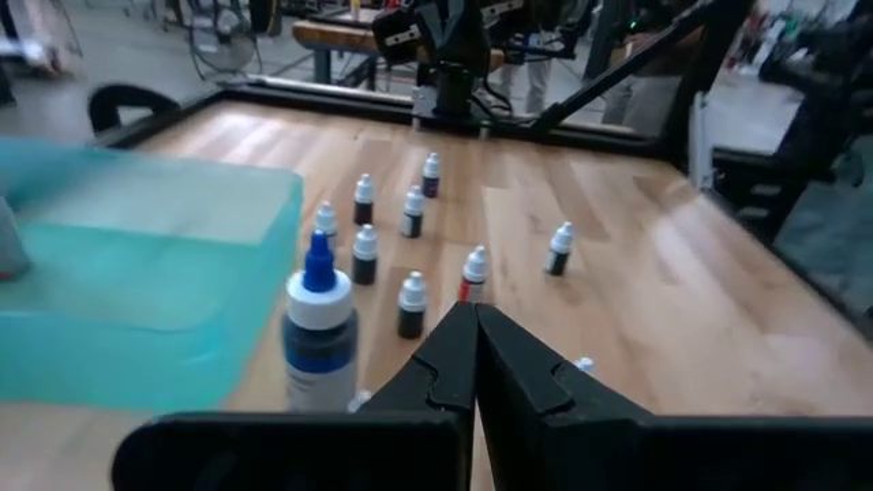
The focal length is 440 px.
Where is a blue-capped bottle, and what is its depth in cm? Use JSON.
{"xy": [317, 338], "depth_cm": 18.4}
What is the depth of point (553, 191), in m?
0.562
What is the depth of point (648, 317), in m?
0.361
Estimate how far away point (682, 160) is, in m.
0.718
